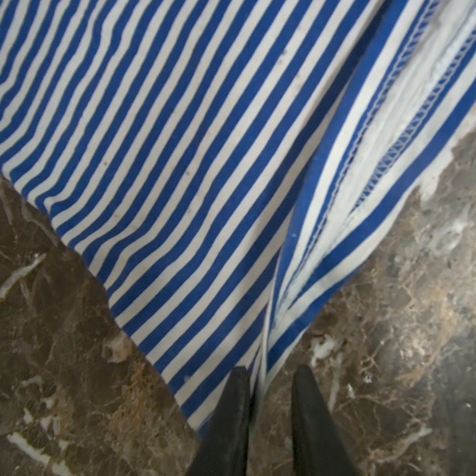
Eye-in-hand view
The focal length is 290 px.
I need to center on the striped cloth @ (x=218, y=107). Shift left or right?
left
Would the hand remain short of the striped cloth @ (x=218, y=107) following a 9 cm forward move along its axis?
no
